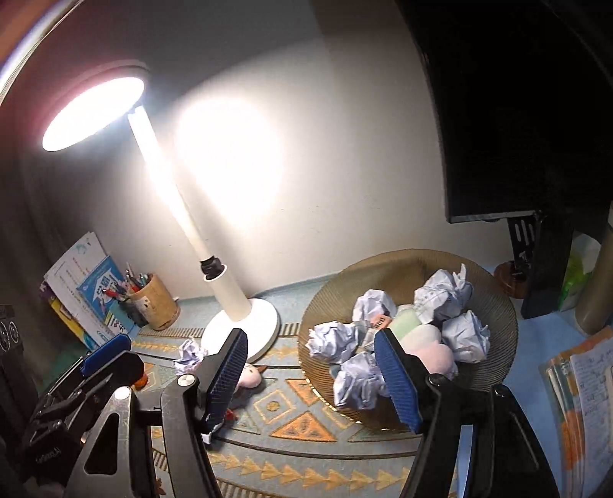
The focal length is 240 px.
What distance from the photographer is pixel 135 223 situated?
1.413ft

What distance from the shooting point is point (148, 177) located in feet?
1.17

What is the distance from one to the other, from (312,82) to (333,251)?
0.27m

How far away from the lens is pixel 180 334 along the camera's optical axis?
18.36 inches

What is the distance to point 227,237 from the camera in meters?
0.41

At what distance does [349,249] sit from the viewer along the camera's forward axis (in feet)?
1.29

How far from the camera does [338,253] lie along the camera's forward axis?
0.40 meters

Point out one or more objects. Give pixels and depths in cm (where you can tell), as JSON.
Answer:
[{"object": "dark monitor", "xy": [517, 114]}, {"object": "bamboo pen holder", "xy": [157, 303], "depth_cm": 47.0}, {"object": "lit white desk lamp", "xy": [245, 318], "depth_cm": 42.3}, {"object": "pastel plush toy", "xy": [251, 377], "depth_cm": 29.8}, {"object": "brown woven basket", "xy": [498, 307], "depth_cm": 22.0}]

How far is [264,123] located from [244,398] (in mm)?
401

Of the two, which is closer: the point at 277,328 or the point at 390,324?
the point at 390,324

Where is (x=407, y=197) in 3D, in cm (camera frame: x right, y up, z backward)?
(14.6, 11.2, -32.0)

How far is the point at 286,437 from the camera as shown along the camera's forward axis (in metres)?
0.24

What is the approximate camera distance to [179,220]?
316 mm

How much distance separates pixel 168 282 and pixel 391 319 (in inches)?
20.62

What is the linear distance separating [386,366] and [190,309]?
21.59 inches

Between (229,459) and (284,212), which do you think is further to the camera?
(284,212)

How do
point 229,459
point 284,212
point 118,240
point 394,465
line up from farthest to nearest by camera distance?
point 118,240 > point 284,212 > point 229,459 > point 394,465

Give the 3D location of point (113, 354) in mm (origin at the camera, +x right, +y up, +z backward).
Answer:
(-170, -72, -144)
